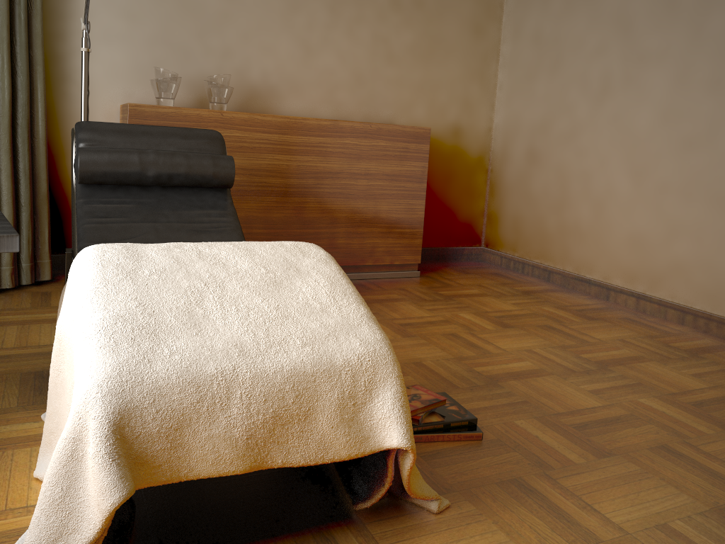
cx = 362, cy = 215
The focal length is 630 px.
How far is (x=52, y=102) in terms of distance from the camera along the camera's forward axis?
318cm

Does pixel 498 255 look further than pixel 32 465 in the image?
Yes

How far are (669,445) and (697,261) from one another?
1.52 meters

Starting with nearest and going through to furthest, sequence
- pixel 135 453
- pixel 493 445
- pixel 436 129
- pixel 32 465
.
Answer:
1. pixel 135 453
2. pixel 32 465
3. pixel 493 445
4. pixel 436 129

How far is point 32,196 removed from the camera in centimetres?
297

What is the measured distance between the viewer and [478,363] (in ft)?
7.61

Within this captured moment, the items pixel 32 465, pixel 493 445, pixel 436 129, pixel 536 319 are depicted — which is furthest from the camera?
pixel 436 129

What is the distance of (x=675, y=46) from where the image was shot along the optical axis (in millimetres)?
3121

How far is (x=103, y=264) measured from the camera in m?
1.33

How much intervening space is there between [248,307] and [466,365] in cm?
122

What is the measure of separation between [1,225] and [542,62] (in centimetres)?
330

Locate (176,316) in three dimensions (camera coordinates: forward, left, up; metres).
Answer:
(1.23, 0.36, -0.20)

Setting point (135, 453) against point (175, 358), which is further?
point (175, 358)

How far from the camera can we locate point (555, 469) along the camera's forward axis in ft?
5.17

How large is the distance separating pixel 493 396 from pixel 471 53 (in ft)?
9.20

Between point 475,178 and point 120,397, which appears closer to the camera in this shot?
point 120,397

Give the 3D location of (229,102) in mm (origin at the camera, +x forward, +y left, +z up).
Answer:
(3576, 759, 648)

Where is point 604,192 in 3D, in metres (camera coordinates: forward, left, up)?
(3.51, -1.36, 0.13)

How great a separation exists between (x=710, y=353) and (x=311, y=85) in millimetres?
2515

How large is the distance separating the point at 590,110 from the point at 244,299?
2878mm

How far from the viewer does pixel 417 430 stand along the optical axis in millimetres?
1683

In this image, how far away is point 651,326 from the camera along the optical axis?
118 inches

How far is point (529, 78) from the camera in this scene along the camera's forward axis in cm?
407
